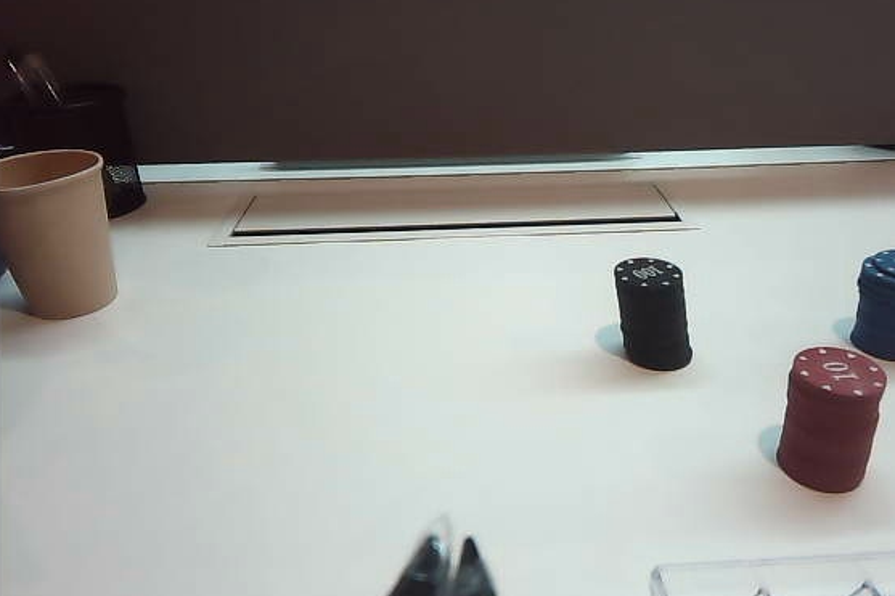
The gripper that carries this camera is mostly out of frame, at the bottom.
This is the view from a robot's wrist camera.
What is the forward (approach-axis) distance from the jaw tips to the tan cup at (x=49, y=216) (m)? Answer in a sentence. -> In the pointing direction, the distance still to close between the jaws and the tan cup at (x=49, y=216) is 0.325 metres.
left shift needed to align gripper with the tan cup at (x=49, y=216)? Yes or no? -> Yes.
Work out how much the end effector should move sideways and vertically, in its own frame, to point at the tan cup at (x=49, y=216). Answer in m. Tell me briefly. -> You'd move 0.269 metres left and 0.098 metres down.
